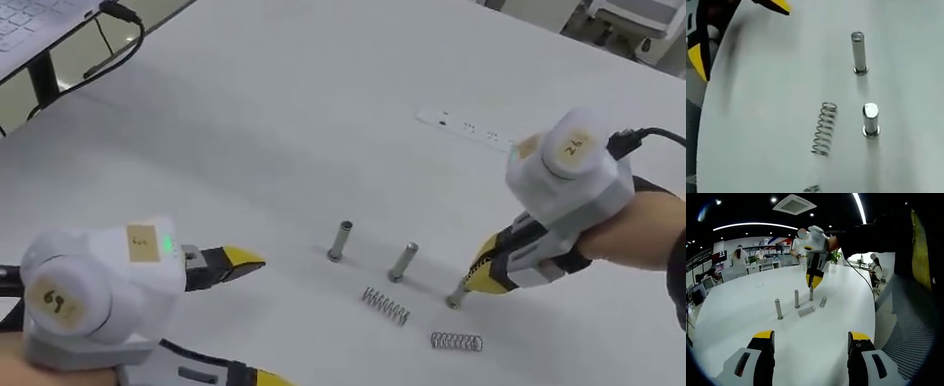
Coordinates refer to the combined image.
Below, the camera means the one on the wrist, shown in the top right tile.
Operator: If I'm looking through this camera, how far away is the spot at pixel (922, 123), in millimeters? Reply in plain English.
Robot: Along the camera's viewing axis, the spot at pixel (922, 123) is 166 mm out.
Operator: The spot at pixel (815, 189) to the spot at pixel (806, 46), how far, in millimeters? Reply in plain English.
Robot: The Euclidean distance from the spot at pixel (815, 189) to the spot at pixel (806, 46) measures 175 mm.
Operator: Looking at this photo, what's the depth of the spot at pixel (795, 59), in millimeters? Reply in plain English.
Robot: The spot at pixel (795, 59) appears at a camera distance of 245 mm.
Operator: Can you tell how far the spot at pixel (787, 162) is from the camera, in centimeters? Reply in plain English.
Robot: From the lens, the spot at pixel (787, 162) is about 19.0 cm away.
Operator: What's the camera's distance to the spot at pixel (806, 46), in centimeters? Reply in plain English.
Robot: Seen from the camera, the spot at pixel (806, 46) lies at a depth of 25.0 cm.
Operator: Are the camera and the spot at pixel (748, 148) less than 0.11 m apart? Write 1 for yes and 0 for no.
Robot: 0
